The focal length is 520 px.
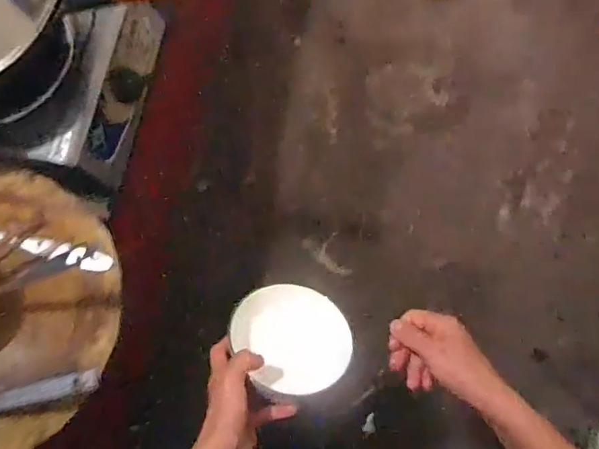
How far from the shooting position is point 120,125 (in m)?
0.71

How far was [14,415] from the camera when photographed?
56.9cm

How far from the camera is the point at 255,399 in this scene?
1.832 ft

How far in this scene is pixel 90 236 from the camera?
0.65 meters

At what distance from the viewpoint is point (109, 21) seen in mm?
719

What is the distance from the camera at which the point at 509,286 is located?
163.3 centimetres

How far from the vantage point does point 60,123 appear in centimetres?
67.0

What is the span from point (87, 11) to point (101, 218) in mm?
294

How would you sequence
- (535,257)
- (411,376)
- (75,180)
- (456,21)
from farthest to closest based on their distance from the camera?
1. (456,21)
2. (535,257)
3. (75,180)
4. (411,376)

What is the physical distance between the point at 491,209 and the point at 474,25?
662mm

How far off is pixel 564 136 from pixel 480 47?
44.5cm

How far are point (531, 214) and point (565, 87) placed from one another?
2.231 feet

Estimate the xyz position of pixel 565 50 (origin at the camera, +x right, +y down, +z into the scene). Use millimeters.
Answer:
(951, -624, 1928)

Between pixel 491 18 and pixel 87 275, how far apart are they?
5.577 ft

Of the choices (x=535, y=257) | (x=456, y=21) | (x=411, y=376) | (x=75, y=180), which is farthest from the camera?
(x=456, y=21)

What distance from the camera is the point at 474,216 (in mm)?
1653

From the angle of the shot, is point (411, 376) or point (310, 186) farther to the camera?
point (310, 186)

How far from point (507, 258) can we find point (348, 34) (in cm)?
89.9

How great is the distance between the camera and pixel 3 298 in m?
0.59

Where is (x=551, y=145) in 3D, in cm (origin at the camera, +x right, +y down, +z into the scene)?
(78.4, -24.6, 167.2)

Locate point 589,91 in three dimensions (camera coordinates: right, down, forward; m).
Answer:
(1.045, -0.480, 1.947)

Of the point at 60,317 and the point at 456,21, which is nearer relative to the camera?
the point at 60,317

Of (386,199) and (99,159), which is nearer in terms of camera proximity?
(99,159)
